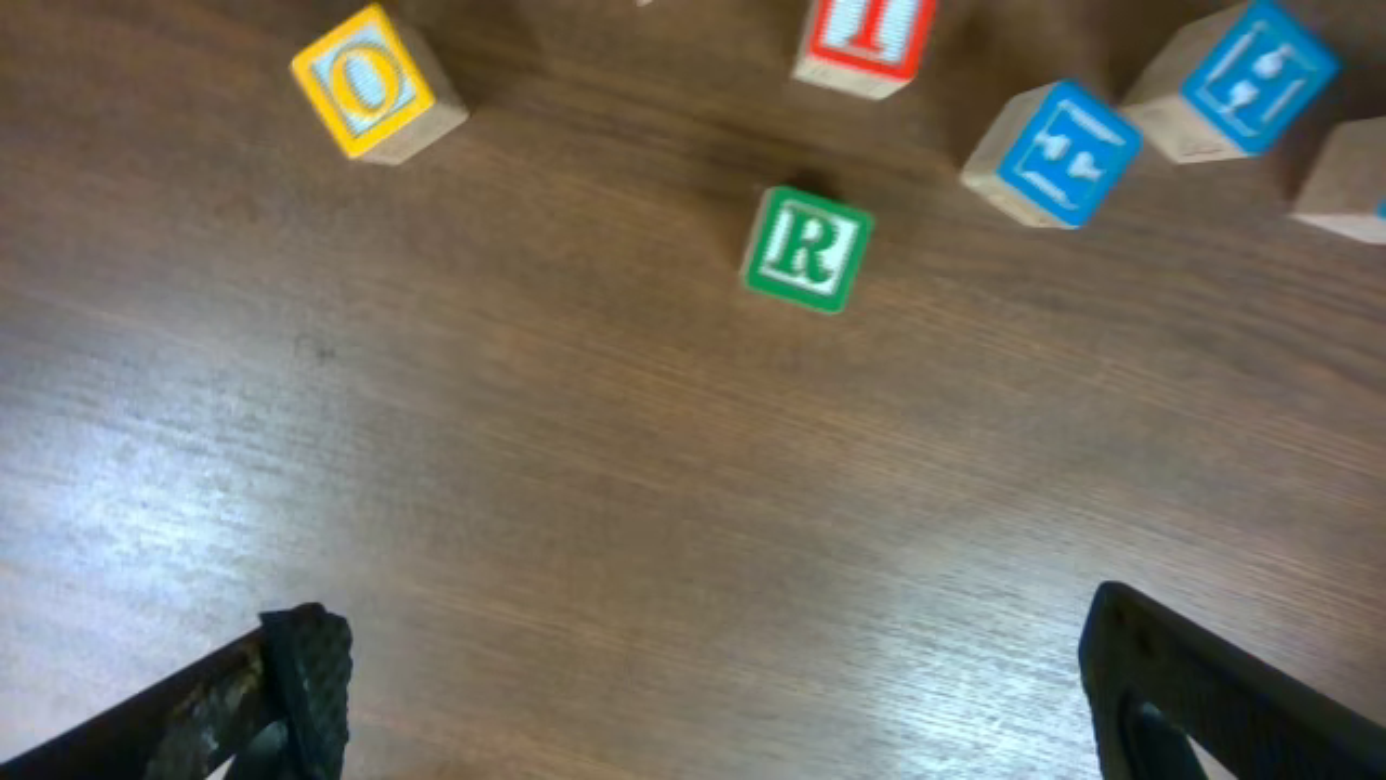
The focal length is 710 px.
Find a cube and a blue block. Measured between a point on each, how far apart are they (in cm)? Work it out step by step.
Cube: at (1055, 152), depth ≈ 19.4 cm
Blue block: at (1267, 68), depth ≈ 18.7 cm
Gap in the image plane ≈ 5.8 cm
Depth gap = 19.4 - 18.7 = 0.7 cm
Total distance = √(gap in the image plane² + depth gap²) = √(5.8² + 0.7²) = 5.8 cm
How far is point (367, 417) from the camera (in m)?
0.251
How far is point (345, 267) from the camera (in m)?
0.237
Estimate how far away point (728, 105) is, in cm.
22.2
